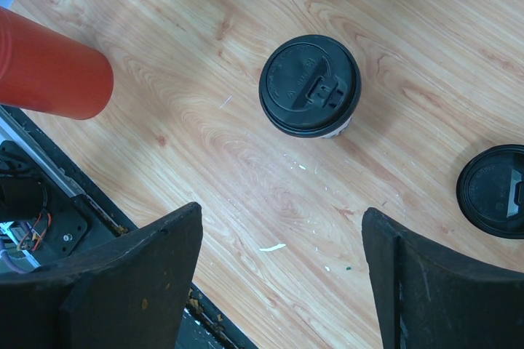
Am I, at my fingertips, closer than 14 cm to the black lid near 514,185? no
